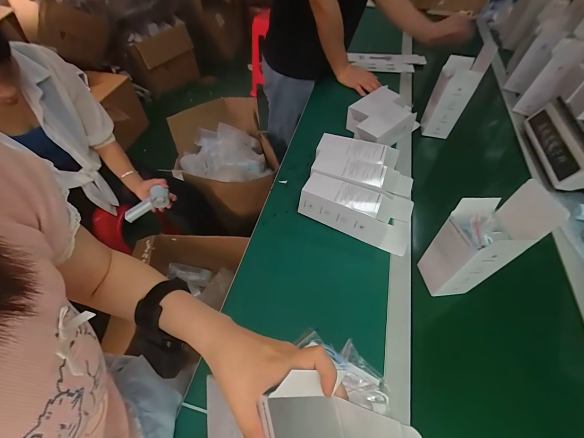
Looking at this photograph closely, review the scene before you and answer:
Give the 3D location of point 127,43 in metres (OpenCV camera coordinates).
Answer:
(-1.046, -1.115, 1.761)

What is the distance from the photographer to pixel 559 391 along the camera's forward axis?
0.500 m

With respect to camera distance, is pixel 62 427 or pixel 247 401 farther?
pixel 247 401

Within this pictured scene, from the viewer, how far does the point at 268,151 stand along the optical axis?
1.284 meters

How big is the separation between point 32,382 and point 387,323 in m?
0.565

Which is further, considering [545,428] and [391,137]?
[391,137]

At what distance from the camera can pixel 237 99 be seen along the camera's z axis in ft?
4.464

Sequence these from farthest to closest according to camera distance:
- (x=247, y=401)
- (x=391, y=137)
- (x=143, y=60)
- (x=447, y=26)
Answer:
(x=143, y=60), (x=447, y=26), (x=391, y=137), (x=247, y=401)

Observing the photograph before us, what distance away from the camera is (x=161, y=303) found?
295 millimetres

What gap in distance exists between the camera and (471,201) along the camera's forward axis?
0.450 metres

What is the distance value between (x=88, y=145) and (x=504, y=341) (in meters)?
1.207

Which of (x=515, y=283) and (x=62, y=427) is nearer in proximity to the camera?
(x=62, y=427)

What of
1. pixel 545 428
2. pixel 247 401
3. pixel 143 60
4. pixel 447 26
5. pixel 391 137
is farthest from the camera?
pixel 143 60

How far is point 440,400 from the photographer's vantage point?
0.601m

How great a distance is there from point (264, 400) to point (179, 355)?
0.480 feet

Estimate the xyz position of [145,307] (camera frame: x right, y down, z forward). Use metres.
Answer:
(-0.160, 0.096, 0.300)

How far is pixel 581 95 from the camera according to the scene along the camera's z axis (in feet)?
2.436

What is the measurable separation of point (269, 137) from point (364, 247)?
2.744ft

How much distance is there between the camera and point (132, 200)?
1.013 meters

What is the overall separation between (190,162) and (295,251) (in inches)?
36.25

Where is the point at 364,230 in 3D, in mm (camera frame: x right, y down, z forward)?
(153, 24, 593)

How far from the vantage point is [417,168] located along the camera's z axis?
96.1 cm

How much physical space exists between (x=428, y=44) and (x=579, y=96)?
59.6 cm
